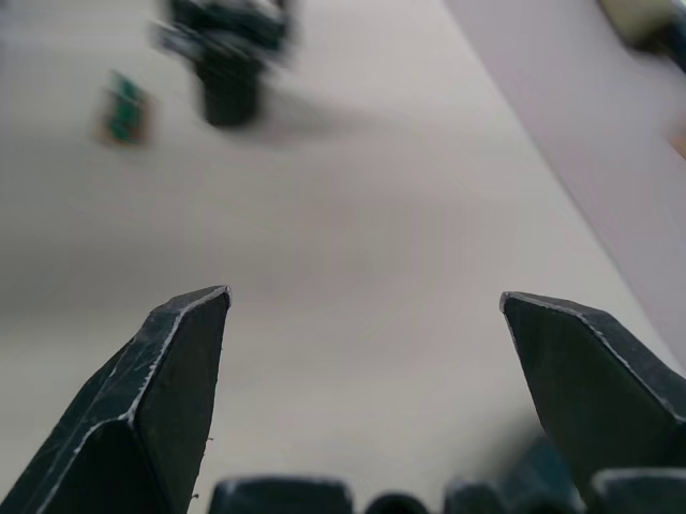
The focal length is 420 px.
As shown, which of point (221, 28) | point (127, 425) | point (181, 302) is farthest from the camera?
point (221, 28)

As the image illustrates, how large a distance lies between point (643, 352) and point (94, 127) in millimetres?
301

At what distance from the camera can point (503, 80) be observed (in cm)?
38.1

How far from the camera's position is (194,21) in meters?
0.248

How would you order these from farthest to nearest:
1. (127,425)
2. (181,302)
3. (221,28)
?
(221,28), (181,302), (127,425)

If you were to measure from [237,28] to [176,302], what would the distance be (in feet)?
0.737

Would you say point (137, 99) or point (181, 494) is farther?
point (137, 99)

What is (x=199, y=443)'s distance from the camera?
0.243 ft

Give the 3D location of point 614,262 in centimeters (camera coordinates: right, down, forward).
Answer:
(18.9, 0.6, 29.0)

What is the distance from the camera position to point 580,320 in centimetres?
7.5

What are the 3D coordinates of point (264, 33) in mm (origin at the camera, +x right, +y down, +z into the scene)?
(-49, -134, 253)

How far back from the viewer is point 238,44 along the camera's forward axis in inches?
9.85

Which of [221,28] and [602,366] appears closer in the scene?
[602,366]

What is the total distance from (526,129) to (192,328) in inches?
13.85

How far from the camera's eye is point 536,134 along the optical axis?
1.142 feet

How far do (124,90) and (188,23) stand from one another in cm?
7.3

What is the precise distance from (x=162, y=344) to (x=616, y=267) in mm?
310

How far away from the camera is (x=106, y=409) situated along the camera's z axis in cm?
5.7

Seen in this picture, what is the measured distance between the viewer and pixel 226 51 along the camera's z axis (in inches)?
9.83

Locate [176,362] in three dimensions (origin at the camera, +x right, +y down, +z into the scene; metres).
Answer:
(-0.027, 0.018, 0.068)

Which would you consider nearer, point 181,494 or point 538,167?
point 181,494

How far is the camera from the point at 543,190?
0.318 m
